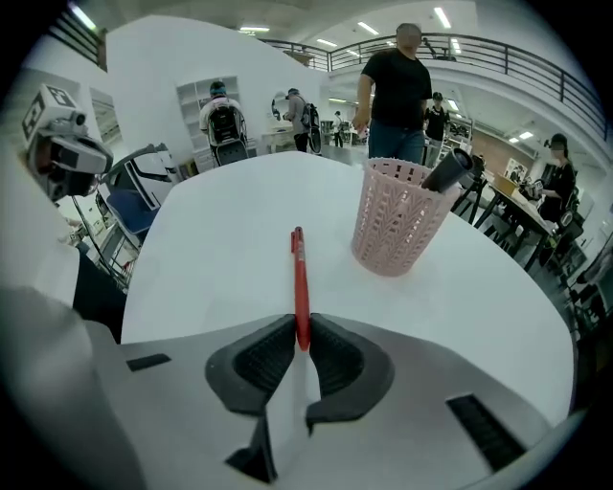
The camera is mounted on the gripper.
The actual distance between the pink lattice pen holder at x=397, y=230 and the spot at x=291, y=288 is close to twelve centimetres.
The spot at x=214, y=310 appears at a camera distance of fourteen centimetres.
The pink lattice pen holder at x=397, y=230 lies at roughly twelve centimetres from the camera.
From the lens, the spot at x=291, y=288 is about fifteen centimetres away.
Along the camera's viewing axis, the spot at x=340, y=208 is twenty-six centimetres out.
